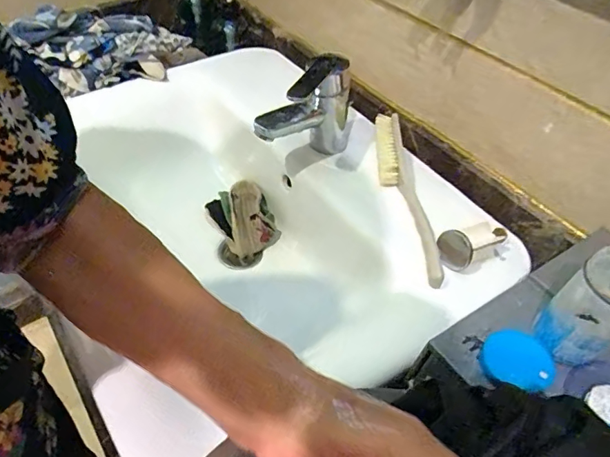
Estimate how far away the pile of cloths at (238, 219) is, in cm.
65.2
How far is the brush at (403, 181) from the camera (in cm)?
49.6
